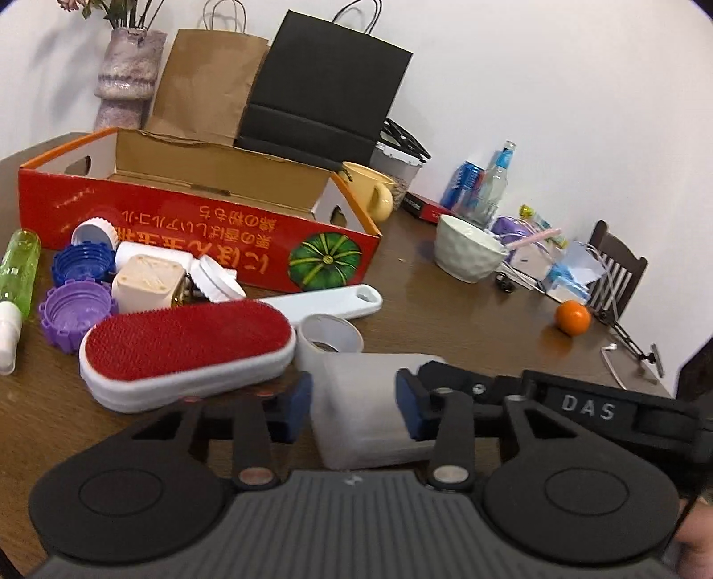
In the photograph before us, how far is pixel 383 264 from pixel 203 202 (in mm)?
248

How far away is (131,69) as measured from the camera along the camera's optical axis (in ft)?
1.30

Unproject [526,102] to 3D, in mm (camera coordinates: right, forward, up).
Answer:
(441, 663, 502)

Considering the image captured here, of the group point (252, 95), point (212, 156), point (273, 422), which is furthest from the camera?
point (252, 95)

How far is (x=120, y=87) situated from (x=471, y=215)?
0.78 m

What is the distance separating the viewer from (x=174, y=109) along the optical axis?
507 mm

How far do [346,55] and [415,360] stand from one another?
1.836 feet

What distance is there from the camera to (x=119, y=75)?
39.0 cm

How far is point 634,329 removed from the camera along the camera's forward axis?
41.88 inches

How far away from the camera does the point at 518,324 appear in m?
0.43

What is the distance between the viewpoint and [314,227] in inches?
9.79

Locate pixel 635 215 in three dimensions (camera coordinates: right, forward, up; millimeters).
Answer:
(1062, 896, 310)

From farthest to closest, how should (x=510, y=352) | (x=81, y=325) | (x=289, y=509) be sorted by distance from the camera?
(x=510, y=352)
(x=81, y=325)
(x=289, y=509)

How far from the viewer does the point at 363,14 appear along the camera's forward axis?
1.681ft

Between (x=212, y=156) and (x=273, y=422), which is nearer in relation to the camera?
(x=273, y=422)

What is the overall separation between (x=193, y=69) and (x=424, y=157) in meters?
0.51

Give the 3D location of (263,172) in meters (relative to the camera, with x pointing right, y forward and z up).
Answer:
(-0.125, 0.419, 0.170)

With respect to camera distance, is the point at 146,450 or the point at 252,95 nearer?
the point at 146,450

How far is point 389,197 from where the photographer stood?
0.48 m

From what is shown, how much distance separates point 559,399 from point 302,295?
18.6cm

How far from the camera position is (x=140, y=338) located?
14.5 centimetres

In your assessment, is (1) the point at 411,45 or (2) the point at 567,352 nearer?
(2) the point at 567,352
